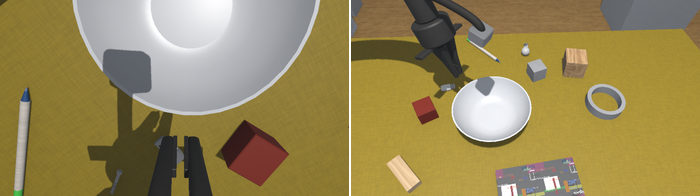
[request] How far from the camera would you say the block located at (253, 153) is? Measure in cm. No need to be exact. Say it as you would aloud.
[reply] Twenty centimetres.
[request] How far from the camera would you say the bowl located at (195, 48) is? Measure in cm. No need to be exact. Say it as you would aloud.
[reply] Twenty-one centimetres.
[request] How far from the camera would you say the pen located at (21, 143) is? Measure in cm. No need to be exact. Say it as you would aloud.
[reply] Twenty-three centimetres.
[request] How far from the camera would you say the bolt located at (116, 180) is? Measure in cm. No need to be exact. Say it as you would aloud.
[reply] Twenty-five centimetres.
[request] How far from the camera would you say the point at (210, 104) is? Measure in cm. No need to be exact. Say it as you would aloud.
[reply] Eighteen centimetres.
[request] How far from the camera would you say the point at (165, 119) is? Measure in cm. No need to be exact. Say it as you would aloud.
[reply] Twenty-three centimetres.
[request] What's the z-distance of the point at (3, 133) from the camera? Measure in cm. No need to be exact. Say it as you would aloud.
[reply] Twenty-four centimetres.
